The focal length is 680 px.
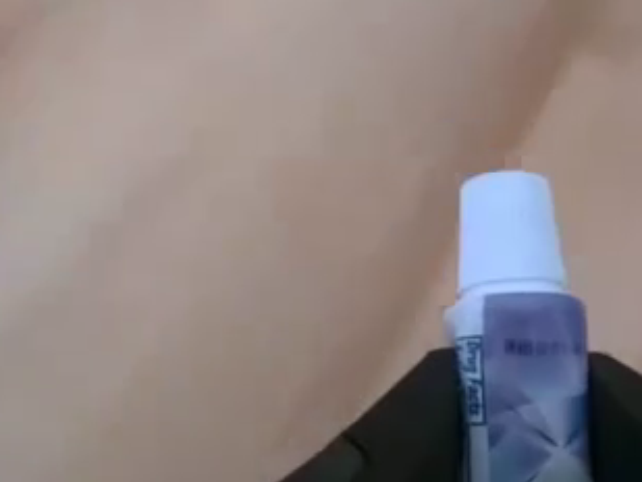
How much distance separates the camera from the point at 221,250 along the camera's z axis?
154mm

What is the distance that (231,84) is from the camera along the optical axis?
0.178 m

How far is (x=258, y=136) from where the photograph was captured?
168 mm

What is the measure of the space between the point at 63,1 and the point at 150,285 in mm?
93

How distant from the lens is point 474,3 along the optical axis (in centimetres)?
18.1

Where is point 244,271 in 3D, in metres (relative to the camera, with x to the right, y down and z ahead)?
(-0.016, 0.007, 0.151)

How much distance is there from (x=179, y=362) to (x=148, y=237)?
0.031m

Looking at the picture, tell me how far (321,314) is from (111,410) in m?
0.044

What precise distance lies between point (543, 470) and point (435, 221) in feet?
0.247

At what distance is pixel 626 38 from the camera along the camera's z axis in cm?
16.9

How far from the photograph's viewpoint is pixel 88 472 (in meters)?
0.135

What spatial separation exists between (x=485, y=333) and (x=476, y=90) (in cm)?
9.2

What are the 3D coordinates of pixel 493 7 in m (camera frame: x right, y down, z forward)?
(0.047, -0.064, 0.180)

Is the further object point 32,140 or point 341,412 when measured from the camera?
point 32,140

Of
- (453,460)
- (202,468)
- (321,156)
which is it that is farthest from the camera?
(321,156)

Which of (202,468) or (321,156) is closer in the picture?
(202,468)

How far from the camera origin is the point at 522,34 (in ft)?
0.570

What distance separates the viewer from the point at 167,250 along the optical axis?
0.156m

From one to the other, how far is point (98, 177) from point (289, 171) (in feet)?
0.143

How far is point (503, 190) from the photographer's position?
10.7 cm

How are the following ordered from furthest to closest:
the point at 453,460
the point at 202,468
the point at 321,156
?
the point at 321,156
the point at 202,468
the point at 453,460

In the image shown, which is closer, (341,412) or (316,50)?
(341,412)

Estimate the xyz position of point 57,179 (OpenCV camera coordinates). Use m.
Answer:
(-0.059, -0.014, 0.170)
